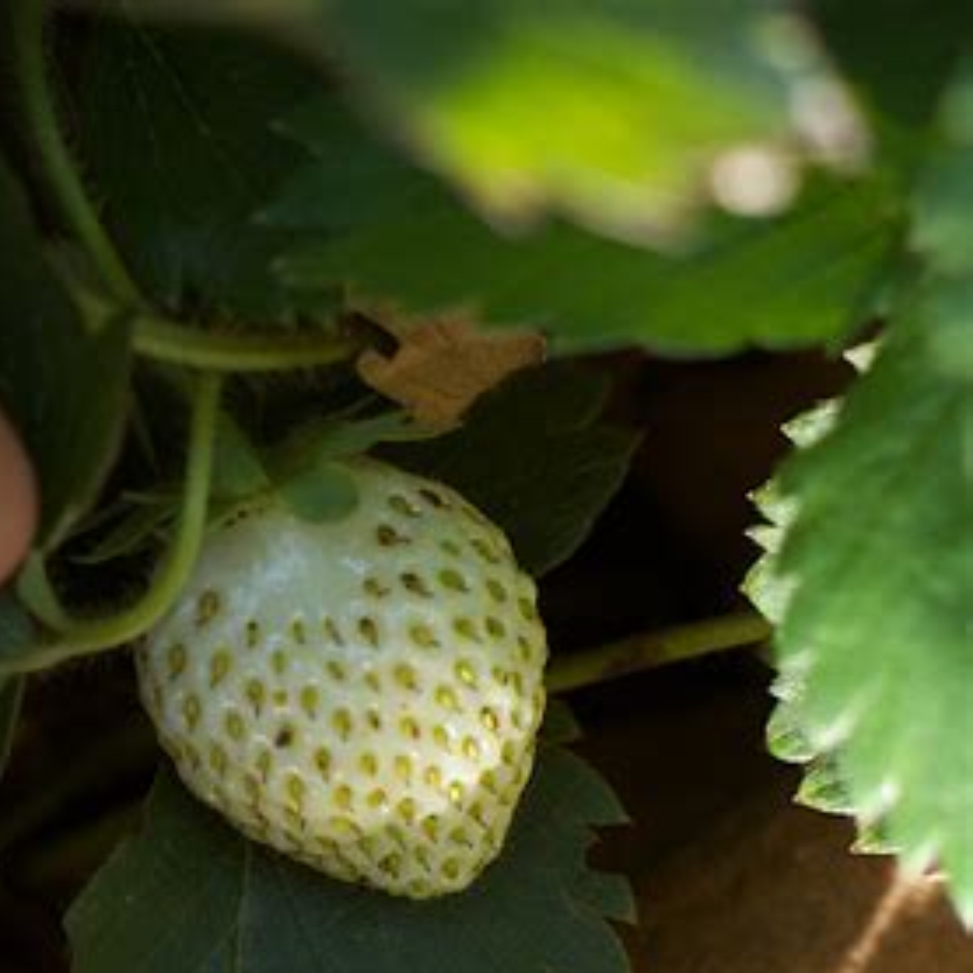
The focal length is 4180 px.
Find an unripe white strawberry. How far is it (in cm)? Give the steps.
Pixel: (358, 684)
Endpoints: (257, 502), (467, 883)
Span in pixels = √((467 − 257)² + (883 − 502)²) = 435 px
Actual span ≈ 2.6 cm
Distance = focal length × actual span ÷ span in pixels = 4180 × 2.6 ÷ 435 = 25.0 cm
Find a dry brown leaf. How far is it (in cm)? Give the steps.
Pixel: (446, 365)
Endpoints: (365, 379), (544, 344)
Span in pixels = √((544 − 365)² + (379 − 344)²) = 182 px
Actual span ≈ 1.1 cm
Distance = focal length × actual span ÷ span in pixels = 4180 × 1.1 ÷ 182 = 25.3 cm
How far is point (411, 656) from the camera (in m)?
0.247
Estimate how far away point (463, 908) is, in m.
0.267
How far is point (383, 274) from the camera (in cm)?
21.8
